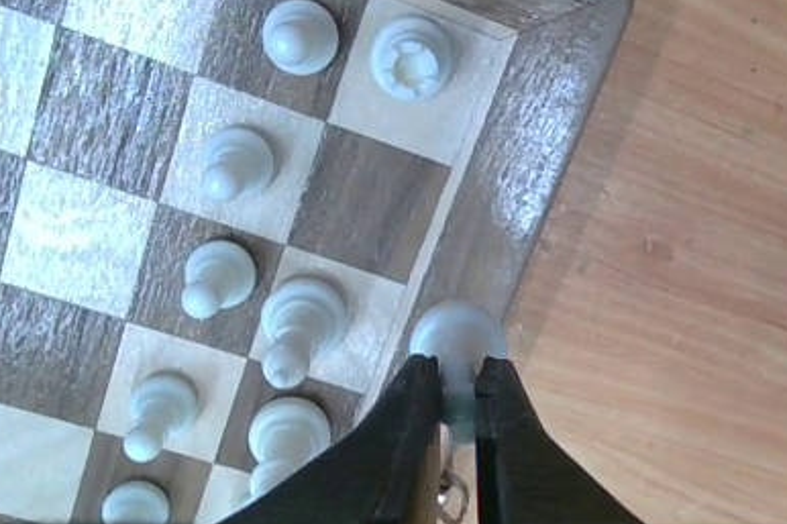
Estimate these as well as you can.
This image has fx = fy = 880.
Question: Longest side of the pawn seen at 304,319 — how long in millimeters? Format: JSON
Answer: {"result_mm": 24}

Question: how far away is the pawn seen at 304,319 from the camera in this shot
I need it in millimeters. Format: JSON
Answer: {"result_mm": 201}

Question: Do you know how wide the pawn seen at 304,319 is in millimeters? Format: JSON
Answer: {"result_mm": 16}

